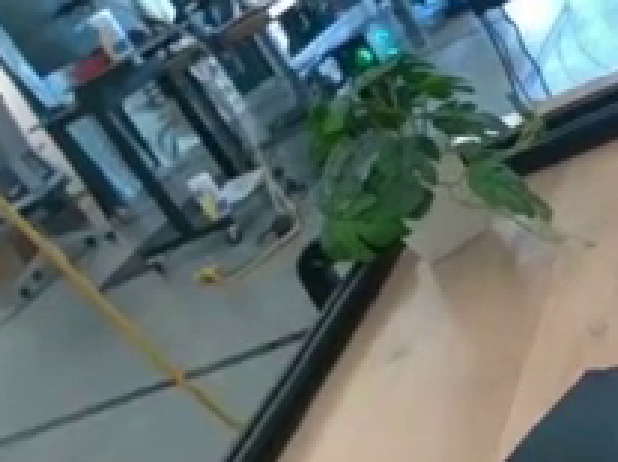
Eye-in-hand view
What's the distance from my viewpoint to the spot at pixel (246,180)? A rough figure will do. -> approximately 4.1 m
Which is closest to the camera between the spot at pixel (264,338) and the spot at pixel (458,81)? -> the spot at pixel (458,81)
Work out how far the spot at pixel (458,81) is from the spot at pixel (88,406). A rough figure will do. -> approximately 3.0 m
